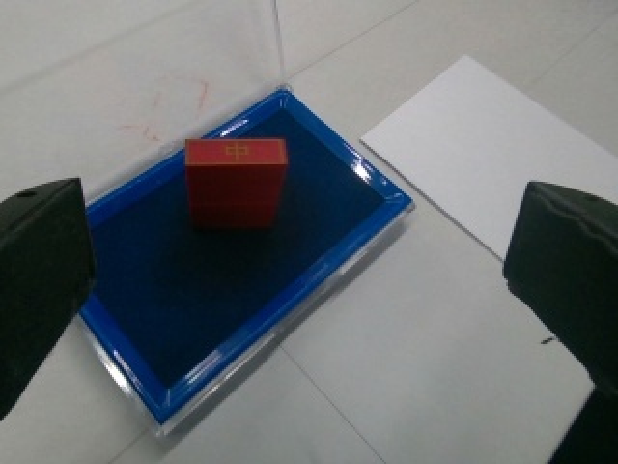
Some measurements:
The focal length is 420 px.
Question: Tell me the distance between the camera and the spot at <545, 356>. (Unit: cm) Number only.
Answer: 18.2

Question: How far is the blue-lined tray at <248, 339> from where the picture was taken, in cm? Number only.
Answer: 14.7

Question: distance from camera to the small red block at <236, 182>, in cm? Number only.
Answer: 13.8

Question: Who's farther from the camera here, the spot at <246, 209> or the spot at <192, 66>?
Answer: spot at <192, 66>

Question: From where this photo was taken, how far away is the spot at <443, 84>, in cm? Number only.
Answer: 24.8

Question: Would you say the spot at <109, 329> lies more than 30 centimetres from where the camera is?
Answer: nope

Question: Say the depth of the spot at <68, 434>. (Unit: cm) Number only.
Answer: 13.5

